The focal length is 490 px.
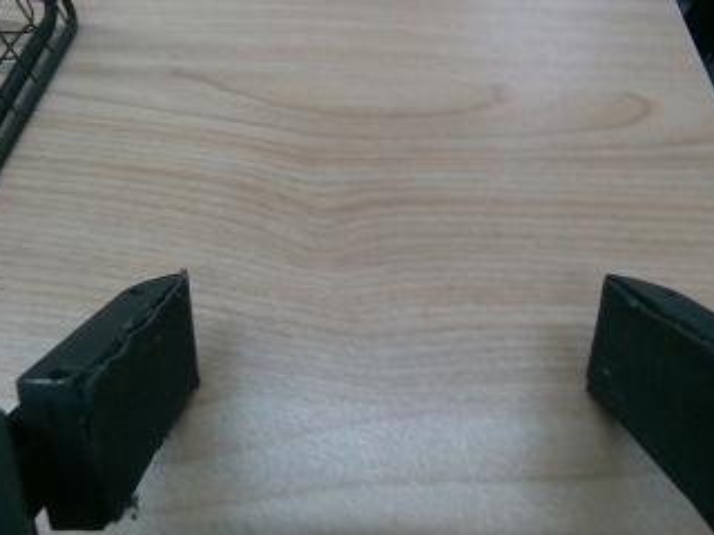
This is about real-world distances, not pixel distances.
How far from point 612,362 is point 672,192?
0.225ft

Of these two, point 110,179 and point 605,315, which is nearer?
point 605,315

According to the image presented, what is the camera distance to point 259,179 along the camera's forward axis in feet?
0.41

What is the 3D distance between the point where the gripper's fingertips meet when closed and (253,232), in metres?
0.04

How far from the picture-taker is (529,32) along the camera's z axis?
15.5 cm

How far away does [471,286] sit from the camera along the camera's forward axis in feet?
0.36

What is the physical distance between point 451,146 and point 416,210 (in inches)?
0.95

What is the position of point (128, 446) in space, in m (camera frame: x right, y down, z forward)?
(-0.030, 0.024, 0.064)

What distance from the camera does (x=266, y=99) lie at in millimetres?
138

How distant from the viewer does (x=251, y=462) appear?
9.2cm

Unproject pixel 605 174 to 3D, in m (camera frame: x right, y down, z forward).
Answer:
(0.065, -0.024, 0.127)

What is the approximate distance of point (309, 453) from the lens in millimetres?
92

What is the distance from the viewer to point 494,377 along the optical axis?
10.0 centimetres

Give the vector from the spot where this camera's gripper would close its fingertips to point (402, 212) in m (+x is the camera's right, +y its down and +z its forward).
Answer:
(0.004, -0.020, 0.007)

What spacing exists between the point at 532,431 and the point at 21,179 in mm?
135

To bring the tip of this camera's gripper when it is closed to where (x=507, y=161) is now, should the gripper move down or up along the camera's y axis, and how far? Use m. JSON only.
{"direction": "up", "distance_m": 0.034}

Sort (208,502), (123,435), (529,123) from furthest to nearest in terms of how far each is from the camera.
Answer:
(529,123) → (208,502) → (123,435)

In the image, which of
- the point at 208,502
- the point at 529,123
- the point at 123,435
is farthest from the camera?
the point at 529,123

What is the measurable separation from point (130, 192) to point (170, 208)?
12mm

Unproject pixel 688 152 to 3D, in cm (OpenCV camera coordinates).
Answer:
(8.9, -3.1, 13.1)

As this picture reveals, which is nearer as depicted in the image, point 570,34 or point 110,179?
point 110,179

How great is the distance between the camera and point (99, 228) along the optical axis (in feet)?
0.38

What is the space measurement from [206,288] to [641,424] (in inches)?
3.43

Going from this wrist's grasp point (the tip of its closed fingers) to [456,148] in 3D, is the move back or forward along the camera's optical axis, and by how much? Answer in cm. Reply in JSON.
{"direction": "forward", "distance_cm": 1.8}

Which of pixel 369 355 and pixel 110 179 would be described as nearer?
pixel 369 355

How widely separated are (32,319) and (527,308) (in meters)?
0.11

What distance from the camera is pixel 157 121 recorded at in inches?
5.24
